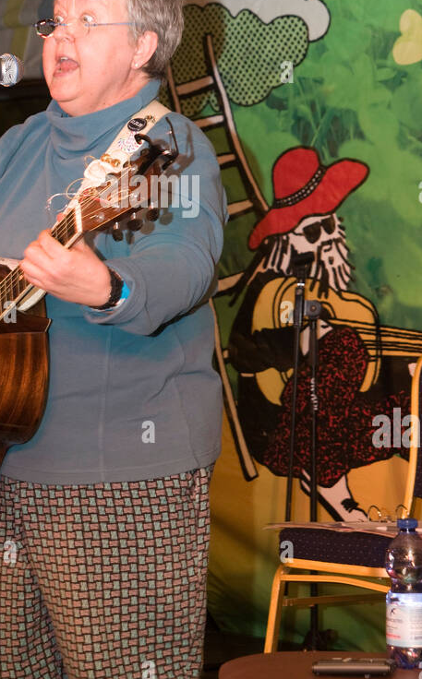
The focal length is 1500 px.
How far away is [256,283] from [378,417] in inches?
26.1

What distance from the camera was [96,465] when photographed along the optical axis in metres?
2.26

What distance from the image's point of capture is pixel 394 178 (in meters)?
4.65

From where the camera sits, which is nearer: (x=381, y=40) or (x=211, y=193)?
(x=211, y=193)

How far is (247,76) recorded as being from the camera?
506cm

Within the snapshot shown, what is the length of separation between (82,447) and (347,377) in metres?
2.72

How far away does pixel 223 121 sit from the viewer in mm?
5158

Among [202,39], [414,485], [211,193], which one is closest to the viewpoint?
[211,193]

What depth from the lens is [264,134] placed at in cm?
504

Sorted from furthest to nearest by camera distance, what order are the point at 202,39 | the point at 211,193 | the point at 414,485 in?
the point at 202,39 > the point at 414,485 > the point at 211,193

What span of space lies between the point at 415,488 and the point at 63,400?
2.29 m

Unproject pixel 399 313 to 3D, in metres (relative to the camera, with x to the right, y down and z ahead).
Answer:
(0.59, -0.08, 4.71)

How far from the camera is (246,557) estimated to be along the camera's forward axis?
517 cm

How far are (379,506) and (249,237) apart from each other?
1018 millimetres

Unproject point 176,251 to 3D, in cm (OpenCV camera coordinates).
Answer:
(-5, -13, 217)

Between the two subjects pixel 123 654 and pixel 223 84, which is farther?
pixel 223 84

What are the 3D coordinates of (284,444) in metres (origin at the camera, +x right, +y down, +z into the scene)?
(0.25, 0.35, 5.10)

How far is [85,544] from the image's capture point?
7.43 feet

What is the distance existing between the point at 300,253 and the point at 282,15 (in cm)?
79

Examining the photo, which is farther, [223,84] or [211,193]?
[223,84]

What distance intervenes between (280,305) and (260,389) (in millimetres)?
305

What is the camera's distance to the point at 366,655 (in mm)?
2659

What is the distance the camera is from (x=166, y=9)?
235 centimetres
